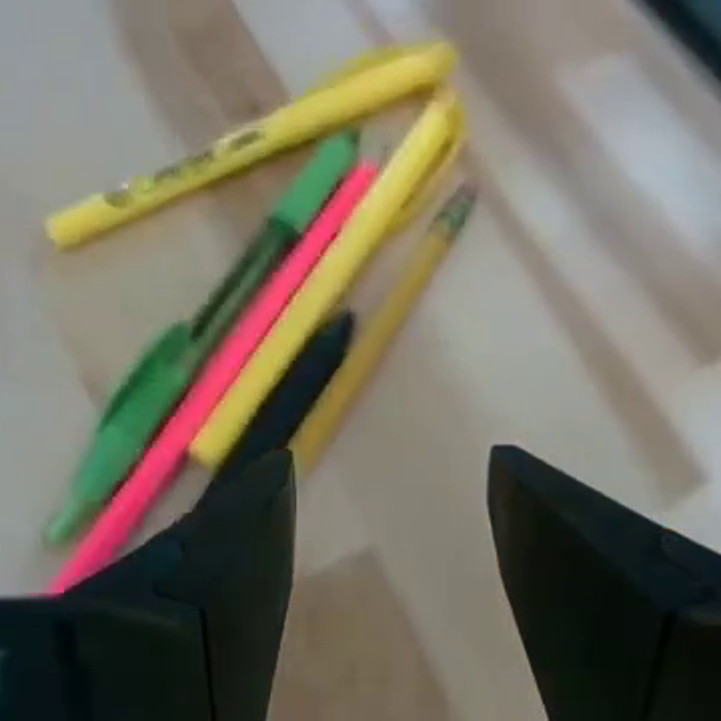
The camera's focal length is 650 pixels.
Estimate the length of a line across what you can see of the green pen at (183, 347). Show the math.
Actual span ≈ 13.4 cm
Endpoints: (44, 538), (338, 135)
Span in pixels = √((338 - 44)² + (538 - 135)²) = 499 px
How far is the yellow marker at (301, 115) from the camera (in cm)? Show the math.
Actual span ≈ 13.7 cm
Endpoints: (47, 228), (452, 48)
Span in pixels = √((452 - 47)² + (228 - 48)²) = 443 px
Distance from the camera = focal length · actual span / span in pixels = 650 · 13.7 / 443 = 20.1 cm
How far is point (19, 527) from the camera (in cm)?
14.6
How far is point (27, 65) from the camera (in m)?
0.202
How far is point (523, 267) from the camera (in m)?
0.189
